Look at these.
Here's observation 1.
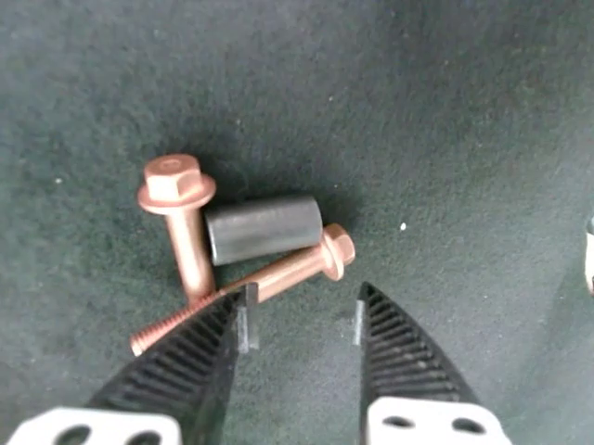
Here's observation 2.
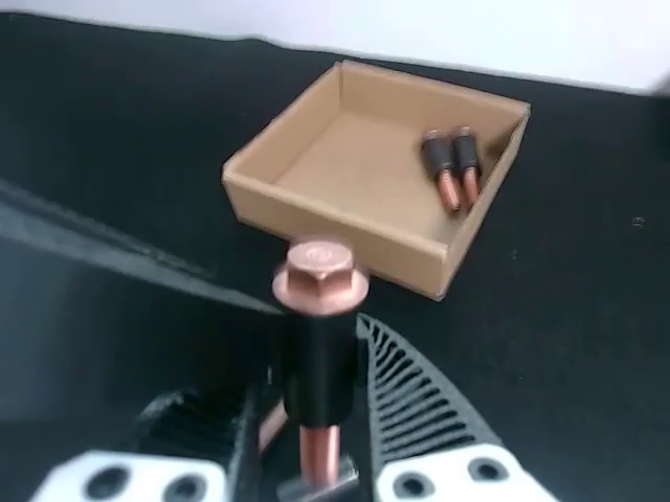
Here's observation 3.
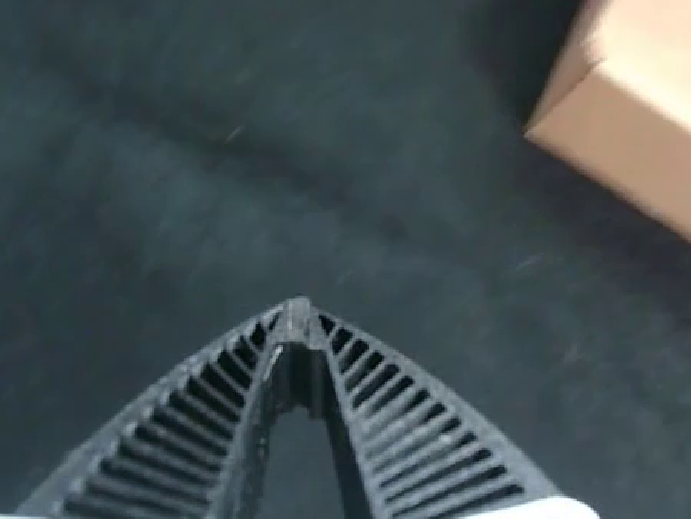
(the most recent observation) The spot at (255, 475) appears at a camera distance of eleven centimetres.
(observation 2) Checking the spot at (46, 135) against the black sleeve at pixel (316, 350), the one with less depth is the black sleeve at pixel (316, 350).
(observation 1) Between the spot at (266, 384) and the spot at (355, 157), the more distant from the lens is the spot at (266, 384).
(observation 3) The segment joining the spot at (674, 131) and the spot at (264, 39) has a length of twelve centimetres.
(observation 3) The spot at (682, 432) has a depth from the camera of twenty centimetres.
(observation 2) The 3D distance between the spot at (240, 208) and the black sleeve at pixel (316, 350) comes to twenty-two centimetres.
